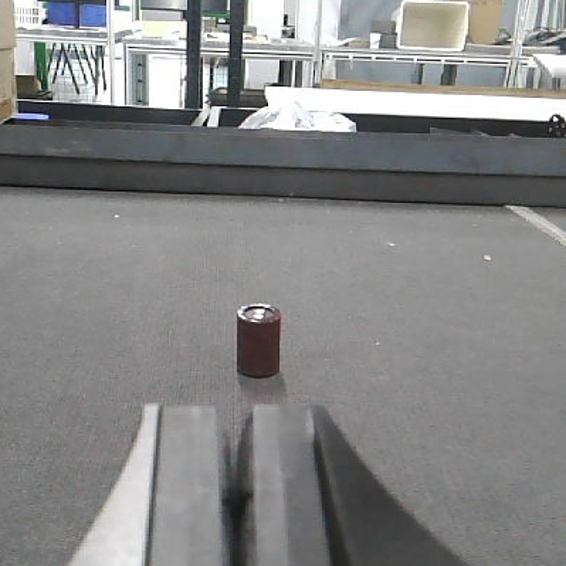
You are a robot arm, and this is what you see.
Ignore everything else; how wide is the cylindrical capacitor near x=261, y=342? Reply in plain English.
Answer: I'd say 2.8cm.
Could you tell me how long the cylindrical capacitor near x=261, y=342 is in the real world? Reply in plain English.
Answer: close to 5.0cm
